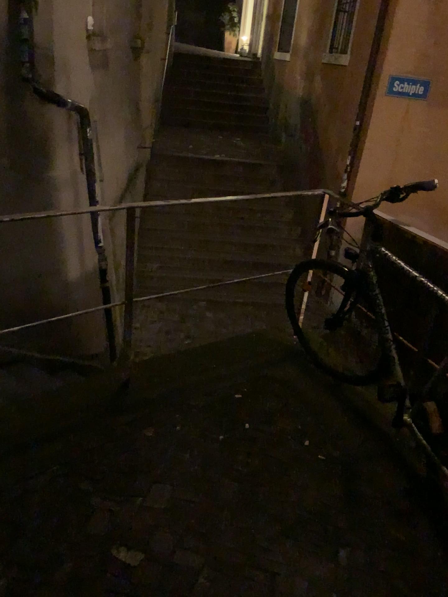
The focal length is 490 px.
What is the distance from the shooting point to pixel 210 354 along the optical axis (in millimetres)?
2744

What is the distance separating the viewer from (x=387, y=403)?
236 centimetres

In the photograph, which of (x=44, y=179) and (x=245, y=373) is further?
(x=44, y=179)

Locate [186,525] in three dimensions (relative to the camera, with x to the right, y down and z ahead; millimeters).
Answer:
(-126, 806, 1713)

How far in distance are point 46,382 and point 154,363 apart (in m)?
0.80

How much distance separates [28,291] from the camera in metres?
3.69

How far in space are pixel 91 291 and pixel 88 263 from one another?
25 cm

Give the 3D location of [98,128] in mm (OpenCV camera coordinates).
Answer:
(-1015, -1329, 4016)

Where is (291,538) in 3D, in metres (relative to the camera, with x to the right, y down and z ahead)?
(0.24, 0.85, 1.71)

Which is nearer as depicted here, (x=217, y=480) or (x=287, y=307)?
(x=217, y=480)

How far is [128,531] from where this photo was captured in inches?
65.4

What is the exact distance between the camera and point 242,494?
6.10ft

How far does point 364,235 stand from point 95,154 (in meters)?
2.40

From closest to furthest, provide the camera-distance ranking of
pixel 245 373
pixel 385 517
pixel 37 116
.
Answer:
1. pixel 385 517
2. pixel 245 373
3. pixel 37 116

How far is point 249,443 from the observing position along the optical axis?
6.97 feet

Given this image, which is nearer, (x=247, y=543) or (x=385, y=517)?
(x=247, y=543)

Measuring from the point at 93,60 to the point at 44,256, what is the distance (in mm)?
1589

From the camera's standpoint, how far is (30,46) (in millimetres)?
2955

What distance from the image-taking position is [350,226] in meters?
2.39

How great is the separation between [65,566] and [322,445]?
1.13 m

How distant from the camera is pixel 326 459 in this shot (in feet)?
6.84

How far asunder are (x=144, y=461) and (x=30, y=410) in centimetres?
59

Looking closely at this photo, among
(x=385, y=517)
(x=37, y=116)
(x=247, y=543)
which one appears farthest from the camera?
(x=37, y=116)
